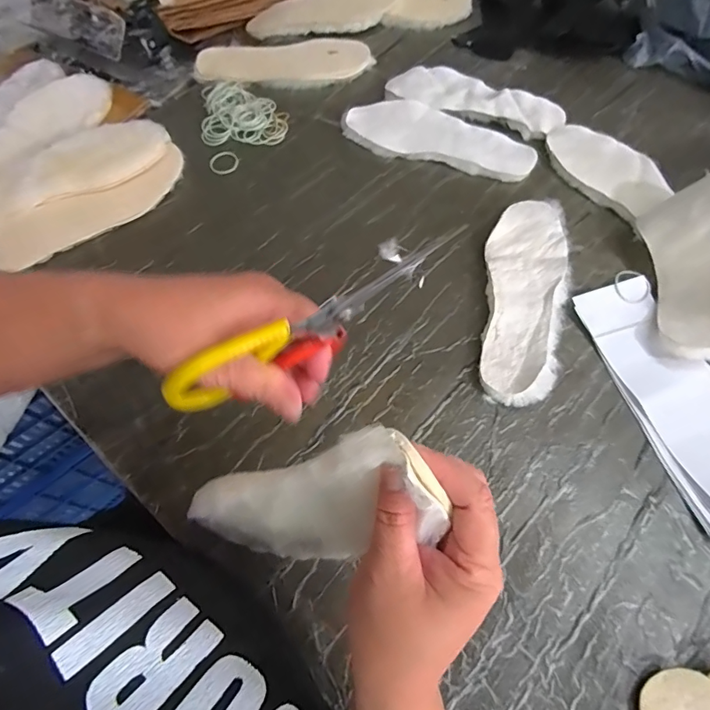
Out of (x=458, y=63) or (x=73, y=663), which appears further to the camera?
(x=458, y=63)

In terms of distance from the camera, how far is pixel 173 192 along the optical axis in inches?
24.84

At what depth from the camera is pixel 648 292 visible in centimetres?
51.4

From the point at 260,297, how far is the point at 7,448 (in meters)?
0.850

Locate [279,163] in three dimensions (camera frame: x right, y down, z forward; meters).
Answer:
(-0.109, -0.277, 0.657)

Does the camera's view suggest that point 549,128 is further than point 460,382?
Yes

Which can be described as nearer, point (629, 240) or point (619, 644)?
point (619, 644)

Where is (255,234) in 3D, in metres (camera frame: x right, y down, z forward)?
(-0.129, -0.156, 0.589)

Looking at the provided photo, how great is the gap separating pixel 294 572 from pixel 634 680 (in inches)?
11.10

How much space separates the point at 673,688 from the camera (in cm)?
34.1

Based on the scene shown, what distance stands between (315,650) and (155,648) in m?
0.174

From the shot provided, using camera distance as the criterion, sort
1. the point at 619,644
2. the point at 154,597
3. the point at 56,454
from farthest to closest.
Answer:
the point at 56,454 > the point at 619,644 > the point at 154,597

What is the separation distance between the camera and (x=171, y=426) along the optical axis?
1.536 ft

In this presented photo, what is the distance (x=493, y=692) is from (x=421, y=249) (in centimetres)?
45.6

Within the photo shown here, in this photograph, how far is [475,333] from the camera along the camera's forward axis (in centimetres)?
51.5

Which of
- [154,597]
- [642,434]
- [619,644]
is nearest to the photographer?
[154,597]

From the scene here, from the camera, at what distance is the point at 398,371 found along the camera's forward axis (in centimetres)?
49.6

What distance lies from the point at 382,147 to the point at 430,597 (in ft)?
1.951

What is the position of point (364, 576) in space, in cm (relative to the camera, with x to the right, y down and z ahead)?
(0.5, 10.7, 22.0)

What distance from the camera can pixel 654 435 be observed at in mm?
448

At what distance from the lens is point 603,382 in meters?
0.478

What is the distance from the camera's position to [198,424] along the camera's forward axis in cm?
46.9

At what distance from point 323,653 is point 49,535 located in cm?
23.6
